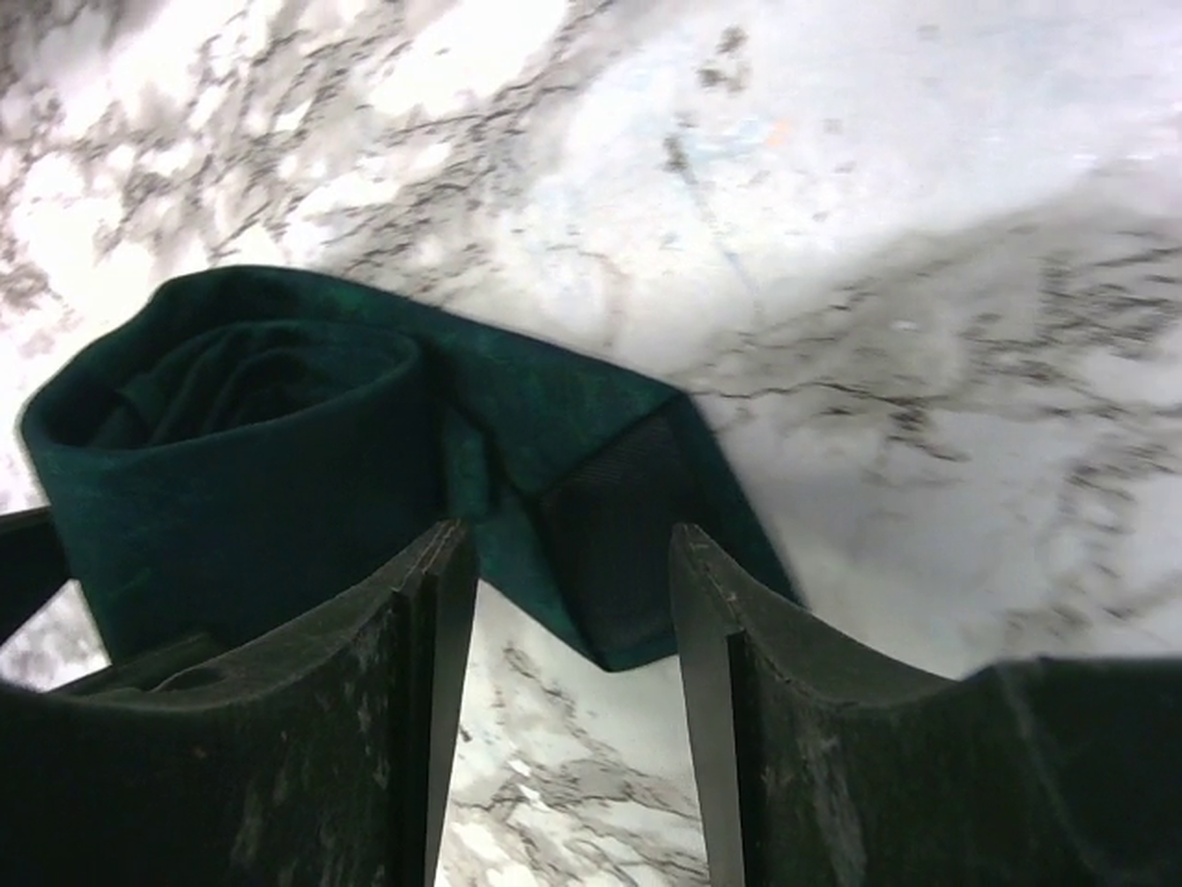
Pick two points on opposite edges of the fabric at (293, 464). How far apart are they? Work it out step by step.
Actual size ≈ 14.4 cm
Edges: (31, 459), (731, 475)
Size in pixels = sqrt((731 - 31)^2 + (475 - 459)^2) = 700 px
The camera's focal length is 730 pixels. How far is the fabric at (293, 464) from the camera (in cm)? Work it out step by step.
Depth = focal length * actual size / size in pixels = 730 * 14.4 / 700 = 15.0 cm
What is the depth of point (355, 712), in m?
0.080
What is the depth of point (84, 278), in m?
0.328
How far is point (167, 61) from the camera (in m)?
0.249
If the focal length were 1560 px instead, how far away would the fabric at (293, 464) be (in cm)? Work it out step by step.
Depth = focal length * actual size / size in pixels = 1560 * 14.4 / 700 = 32.1 cm
